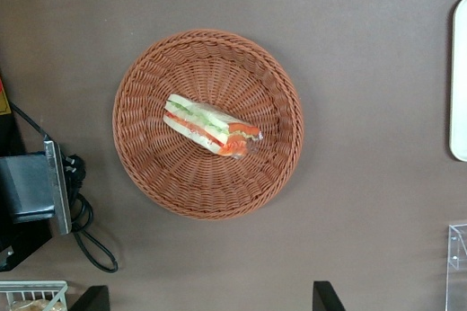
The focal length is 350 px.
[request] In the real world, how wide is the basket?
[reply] approximately 0.296 m
